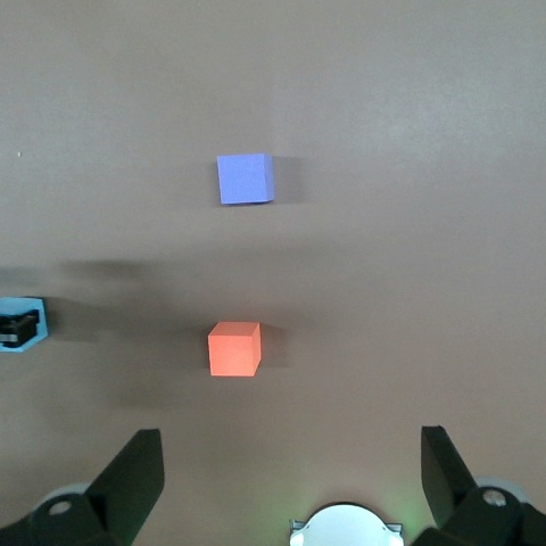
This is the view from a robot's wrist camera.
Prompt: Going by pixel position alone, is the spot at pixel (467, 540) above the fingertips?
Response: no

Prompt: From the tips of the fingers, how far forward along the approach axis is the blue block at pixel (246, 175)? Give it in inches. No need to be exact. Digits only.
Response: 16

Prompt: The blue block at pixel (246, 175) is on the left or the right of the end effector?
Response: left

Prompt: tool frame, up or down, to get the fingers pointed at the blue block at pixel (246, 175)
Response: up

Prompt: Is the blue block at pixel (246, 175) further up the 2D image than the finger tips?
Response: yes

